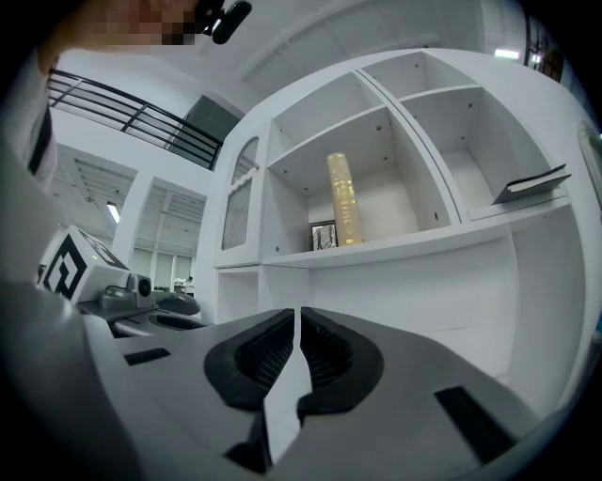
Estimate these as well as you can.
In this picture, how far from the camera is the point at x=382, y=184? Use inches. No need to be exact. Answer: 17 inches
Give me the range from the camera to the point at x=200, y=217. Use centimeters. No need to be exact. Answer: 275 centimeters
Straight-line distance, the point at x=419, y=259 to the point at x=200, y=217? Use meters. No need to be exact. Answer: 3.55 meters
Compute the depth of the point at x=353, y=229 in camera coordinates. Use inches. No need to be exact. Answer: 10 inches
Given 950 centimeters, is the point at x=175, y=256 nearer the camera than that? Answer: Yes
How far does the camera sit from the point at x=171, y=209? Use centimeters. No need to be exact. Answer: 232 centimeters
